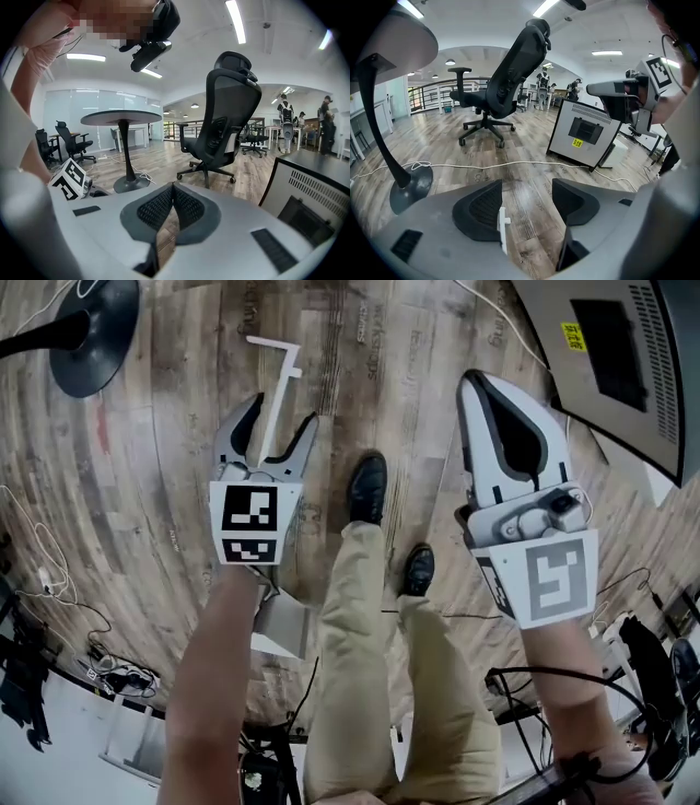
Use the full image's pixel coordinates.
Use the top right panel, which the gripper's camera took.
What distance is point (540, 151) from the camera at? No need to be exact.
29 inches
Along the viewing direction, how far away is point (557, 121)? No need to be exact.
21 inches
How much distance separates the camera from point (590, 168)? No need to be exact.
22 inches
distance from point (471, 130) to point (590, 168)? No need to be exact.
43 inches
